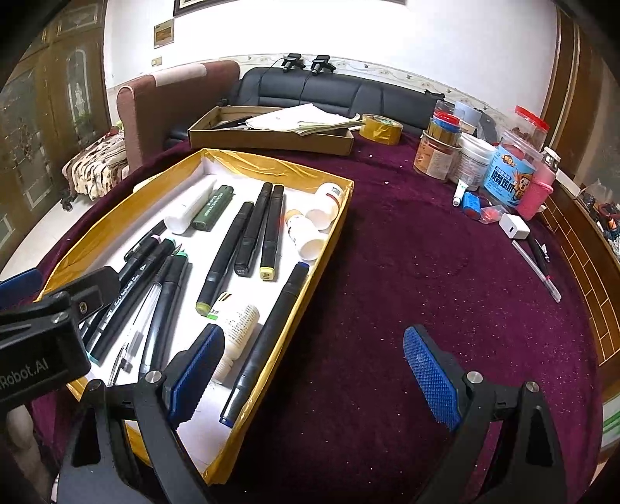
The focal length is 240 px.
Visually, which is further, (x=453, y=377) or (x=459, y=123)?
(x=459, y=123)

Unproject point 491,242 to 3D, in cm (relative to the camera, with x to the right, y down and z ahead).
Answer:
(29.0, -3.3, 30.3)

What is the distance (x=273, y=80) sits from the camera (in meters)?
1.209

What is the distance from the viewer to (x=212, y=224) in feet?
0.812

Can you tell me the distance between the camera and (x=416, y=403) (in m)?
0.150

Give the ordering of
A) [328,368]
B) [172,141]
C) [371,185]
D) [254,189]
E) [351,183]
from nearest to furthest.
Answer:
[328,368] < [351,183] < [254,189] < [371,185] < [172,141]

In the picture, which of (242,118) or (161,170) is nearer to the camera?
(161,170)

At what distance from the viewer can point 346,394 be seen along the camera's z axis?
154 mm

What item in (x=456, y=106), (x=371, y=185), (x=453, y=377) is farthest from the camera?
(x=456, y=106)

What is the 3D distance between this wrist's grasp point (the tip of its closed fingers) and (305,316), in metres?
0.066

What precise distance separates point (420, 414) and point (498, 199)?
1.453 ft

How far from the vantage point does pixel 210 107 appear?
50.05 inches

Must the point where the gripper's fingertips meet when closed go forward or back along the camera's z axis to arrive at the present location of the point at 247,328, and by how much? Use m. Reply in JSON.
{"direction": "forward", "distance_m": 0.022}

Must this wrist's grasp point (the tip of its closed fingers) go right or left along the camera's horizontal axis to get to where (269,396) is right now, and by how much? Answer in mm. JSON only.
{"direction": "left", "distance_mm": 31}

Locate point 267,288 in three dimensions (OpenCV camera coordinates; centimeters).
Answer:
(-3.8, 2.2, 20.4)

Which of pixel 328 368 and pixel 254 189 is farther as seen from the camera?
pixel 254 189

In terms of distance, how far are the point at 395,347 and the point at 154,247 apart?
0.246 m

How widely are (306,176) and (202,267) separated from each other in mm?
169

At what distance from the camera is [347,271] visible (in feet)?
0.760

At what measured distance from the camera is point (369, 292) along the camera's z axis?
21.7 cm

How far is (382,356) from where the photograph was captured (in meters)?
0.177

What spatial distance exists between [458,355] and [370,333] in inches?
3.61

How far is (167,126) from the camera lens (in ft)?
3.380

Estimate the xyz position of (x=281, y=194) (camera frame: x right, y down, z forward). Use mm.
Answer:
(-36, -83, 279)

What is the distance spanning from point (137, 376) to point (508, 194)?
2.003 ft

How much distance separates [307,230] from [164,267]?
139 mm

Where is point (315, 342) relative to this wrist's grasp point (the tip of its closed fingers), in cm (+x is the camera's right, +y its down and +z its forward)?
(0.2, 2.6, 5.1)
